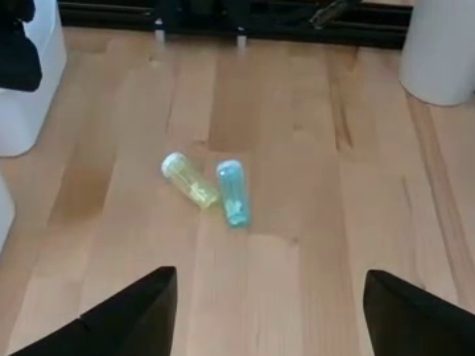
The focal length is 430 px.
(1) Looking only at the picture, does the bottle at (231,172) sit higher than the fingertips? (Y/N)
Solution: Y.
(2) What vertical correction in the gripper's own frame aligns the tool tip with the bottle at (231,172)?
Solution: Down 4.5cm.
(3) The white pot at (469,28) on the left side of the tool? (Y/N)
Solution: N
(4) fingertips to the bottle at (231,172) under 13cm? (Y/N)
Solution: N
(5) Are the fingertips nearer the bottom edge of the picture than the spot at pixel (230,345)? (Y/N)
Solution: N.
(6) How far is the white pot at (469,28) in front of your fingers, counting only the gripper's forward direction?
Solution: About 37.1cm.
